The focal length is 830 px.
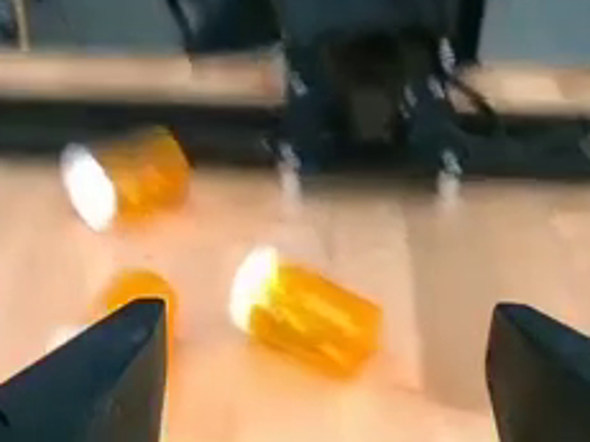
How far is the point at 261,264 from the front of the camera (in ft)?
1.426

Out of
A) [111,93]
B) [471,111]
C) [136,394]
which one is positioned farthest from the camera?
[111,93]

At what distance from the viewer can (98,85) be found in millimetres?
672

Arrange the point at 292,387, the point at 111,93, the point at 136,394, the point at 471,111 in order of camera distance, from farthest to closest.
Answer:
the point at 111,93, the point at 471,111, the point at 292,387, the point at 136,394

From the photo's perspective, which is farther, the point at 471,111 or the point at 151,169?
the point at 471,111

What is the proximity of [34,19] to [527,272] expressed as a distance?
2209 millimetres

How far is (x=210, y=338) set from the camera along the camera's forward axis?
1.461 feet

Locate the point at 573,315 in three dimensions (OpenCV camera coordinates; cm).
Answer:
(15.5, 5.3, 47.0)

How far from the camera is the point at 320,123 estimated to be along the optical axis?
1.867 ft

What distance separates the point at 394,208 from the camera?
0.550 meters

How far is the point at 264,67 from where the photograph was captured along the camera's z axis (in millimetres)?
701

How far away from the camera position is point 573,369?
84 millimetres

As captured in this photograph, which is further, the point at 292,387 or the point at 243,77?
the point at 243,77

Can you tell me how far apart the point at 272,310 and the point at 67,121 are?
276mm

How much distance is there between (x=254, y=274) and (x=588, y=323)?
0.617 ft

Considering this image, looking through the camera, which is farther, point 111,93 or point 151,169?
point 111,93

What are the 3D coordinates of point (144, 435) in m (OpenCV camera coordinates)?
(-0.017, 0.024, 0.093)

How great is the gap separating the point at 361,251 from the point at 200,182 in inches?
5.03

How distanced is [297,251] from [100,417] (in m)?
0.432

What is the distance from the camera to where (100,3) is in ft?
8.216

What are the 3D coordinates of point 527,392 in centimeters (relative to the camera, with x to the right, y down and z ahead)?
(2.6, 1.9, 9.4)

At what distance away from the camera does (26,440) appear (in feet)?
0.222

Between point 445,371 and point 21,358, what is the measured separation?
0.220 meters
